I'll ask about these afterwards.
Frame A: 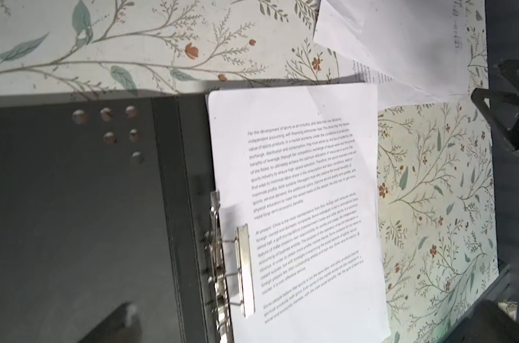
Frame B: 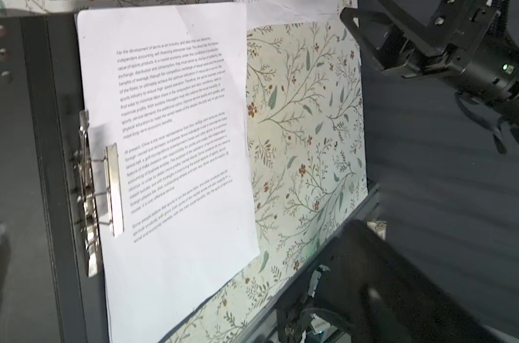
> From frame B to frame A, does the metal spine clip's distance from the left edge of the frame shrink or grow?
grow
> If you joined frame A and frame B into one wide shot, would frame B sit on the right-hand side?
yes
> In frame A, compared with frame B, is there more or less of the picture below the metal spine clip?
less
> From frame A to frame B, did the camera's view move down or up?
down
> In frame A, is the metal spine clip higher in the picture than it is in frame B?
no
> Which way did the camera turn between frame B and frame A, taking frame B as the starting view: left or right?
left
